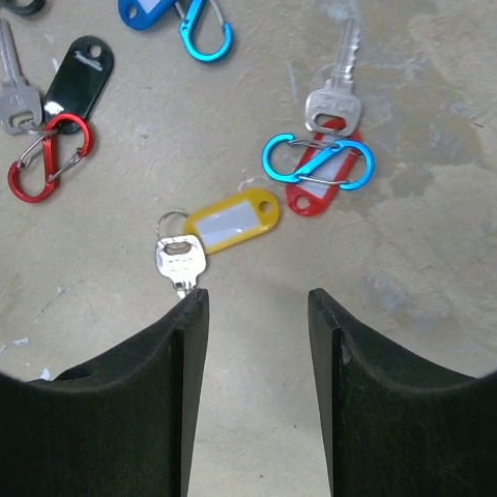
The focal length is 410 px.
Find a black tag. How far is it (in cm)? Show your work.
Location: (80, 82)
Endpoints: (64, 112), (100, 40)
Span in pixels = √((100 - 64)² + (112 - 40)²) = 80 px
Real span ≈ 3.8 cm
Depth = focal length · real span / span in pixels = 410 · 3.8 / 80 = 19.5 cm
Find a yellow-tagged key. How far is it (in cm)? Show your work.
Location: (247, 214)
Endpoints: (196, 235), (277, 202)
Span in pixels = √((277 - 196)² + (235 - 202)²) = 87 px
Real span ≈ 4.3 cm
Depth = focal length · real span / span in pixels = 410 · 4.3 / 87 = 20.3 cm
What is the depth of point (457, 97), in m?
0.19
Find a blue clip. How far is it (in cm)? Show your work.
Location: (328, 149)
Endpoints: (262, 156), (374, 167)
Span in pixels = √((374 - 262)² + (167 - 156)²) = 113 px
Real span ≈ 5.2 cm
Depth = focal length · real span / span in pixels = 410 · 5.2 / 113 = 18.9 cm
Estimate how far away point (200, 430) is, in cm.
21.6
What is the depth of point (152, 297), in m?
0.21
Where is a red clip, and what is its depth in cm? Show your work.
Location: (50, 150)
Endpoints: (15, 195), (83, 121)
Span in pixels = √((83 - 15)² + (195 - 121)²) = 100 px
Real span ≈ 5.1 cm
Depth = focal length · real span / span in pixels = 410 · 5.1 / 100 = 20.9 cm
